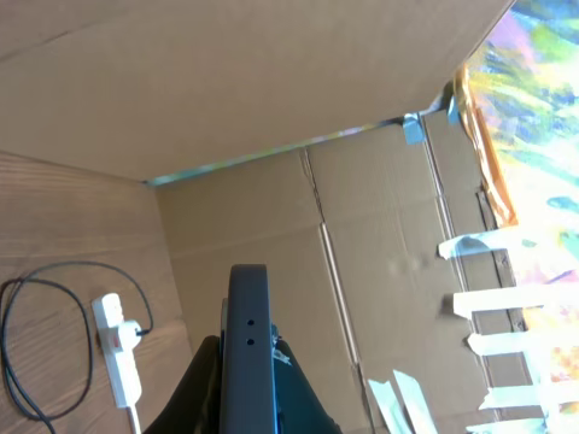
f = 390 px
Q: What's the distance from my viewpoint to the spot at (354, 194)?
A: Somewhere near 41.1 in.
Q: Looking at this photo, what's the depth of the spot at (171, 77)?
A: It's 18.8 in away.
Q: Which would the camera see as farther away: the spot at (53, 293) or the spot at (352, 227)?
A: Probably the spot at (352, 227).
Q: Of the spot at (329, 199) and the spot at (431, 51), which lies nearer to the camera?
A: The spot at (431, 51) sits closer.
